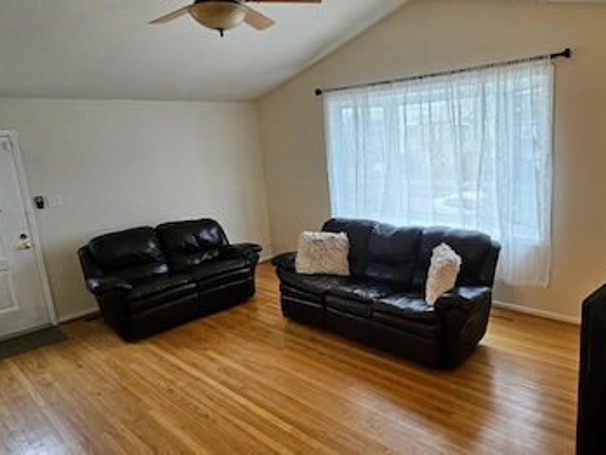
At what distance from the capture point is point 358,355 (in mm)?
3368

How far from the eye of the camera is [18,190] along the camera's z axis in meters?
4.54

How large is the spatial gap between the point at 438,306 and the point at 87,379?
259 cm

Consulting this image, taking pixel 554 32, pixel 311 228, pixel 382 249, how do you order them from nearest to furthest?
pixel 554 32 → pixel 382 249 → pixel 311 228

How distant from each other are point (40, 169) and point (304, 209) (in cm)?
266

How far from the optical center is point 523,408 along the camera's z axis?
2.44m

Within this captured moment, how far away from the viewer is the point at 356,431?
2492mm

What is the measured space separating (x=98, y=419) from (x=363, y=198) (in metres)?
2.97

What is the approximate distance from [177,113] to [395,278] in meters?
3.23

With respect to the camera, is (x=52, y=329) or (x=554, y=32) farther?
(x=52, y=329)

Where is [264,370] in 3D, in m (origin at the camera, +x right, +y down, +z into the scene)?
(-0.25, 1.04, 3.33)

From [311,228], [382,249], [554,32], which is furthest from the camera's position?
[311,228]

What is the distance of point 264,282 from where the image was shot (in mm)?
5423

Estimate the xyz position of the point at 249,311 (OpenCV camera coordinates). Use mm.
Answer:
(-490, 831, 4545)

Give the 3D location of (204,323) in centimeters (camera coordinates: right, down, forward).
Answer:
(-88, 90, 437)

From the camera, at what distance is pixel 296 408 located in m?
2.80

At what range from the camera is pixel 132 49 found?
3967mm

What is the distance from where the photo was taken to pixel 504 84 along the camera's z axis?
3354 mm

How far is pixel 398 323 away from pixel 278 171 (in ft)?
10.8

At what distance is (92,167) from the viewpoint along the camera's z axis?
193 inches

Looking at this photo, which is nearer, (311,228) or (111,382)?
(111,382)

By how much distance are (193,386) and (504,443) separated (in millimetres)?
2070

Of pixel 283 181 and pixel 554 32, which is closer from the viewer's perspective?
pixel 554 32
